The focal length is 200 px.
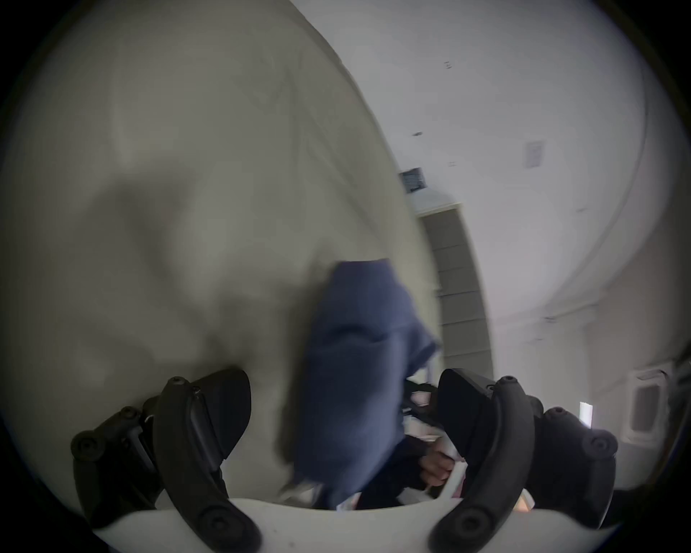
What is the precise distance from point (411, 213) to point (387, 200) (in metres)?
0.413

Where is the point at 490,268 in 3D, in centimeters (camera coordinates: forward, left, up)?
(204.9, -172.2, 11.3)

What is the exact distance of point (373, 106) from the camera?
775mm

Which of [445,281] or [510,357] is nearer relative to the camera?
[445,281]

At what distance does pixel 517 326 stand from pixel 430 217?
8.446 ft

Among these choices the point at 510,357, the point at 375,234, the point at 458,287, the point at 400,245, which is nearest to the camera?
the point at 375,234

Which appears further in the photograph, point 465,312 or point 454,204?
point 454,204

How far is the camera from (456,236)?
1.138 meters

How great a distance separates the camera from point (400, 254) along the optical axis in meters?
0.403

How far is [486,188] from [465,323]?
3.148ft

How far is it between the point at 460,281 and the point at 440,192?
652 mm

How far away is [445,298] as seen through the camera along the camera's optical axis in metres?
1.008

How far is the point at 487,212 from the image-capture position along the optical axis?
1.323 metres

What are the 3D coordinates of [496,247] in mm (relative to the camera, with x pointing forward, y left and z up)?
(1701, -1527, 300)

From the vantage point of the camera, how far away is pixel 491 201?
1210 mm

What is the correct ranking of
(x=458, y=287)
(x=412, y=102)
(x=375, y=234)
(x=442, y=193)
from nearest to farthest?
1. (x=375, y=234)
2. (x=412, y=102)
3. (x=458, y=287)
4. (x=442, y=193)

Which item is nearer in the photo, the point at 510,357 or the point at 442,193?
the point at 442,193

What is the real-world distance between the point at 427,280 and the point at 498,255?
1.667 m

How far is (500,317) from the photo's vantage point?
245.0cm

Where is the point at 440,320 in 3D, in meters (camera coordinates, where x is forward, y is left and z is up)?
(0.975, -0.491, -0.222)

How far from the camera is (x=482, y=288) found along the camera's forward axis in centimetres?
94.0

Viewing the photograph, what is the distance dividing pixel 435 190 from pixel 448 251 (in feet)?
1.465

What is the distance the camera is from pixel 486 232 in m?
1.525
